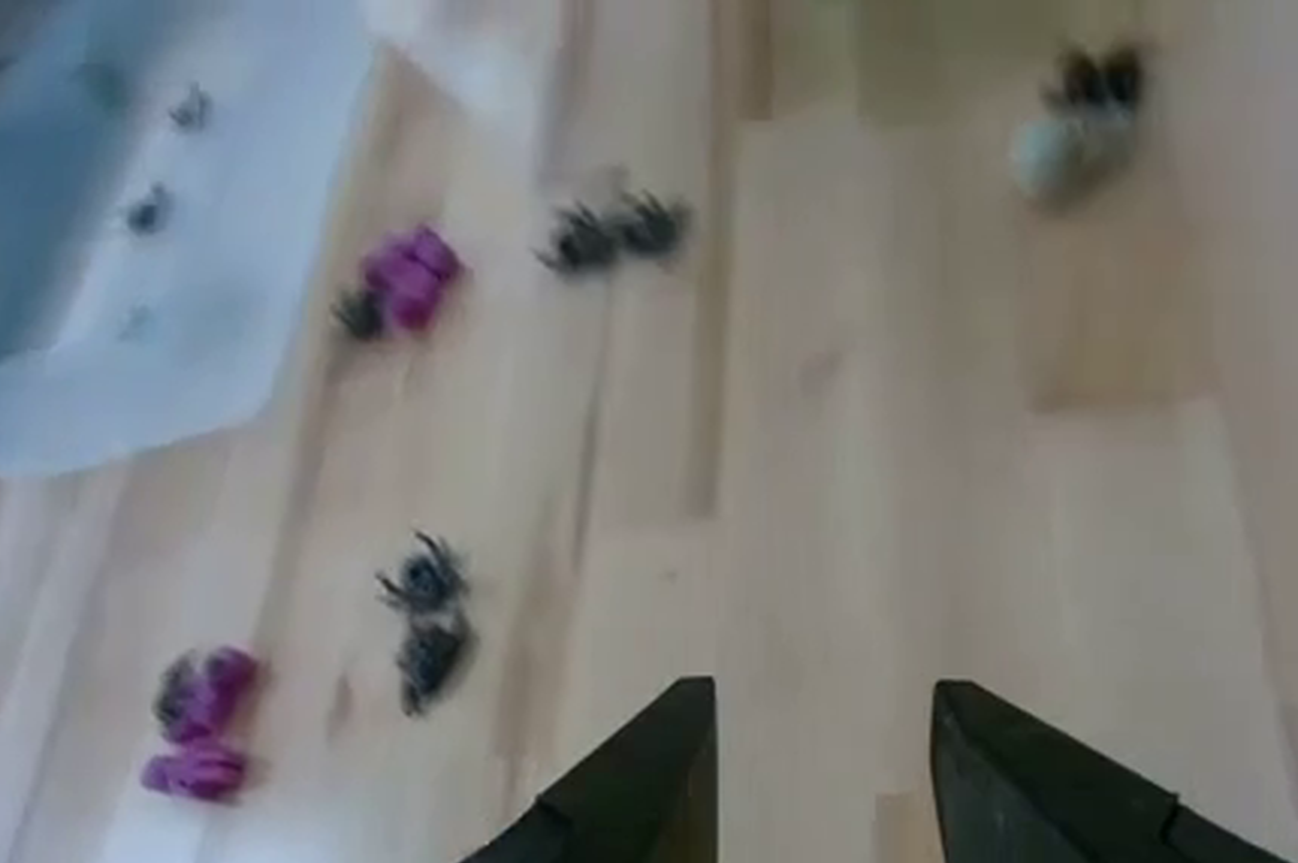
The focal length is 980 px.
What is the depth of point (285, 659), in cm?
32.2
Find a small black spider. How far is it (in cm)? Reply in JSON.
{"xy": [439, 644], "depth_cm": 29.4}
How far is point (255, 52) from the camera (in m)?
0.515
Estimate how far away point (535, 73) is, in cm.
40.6
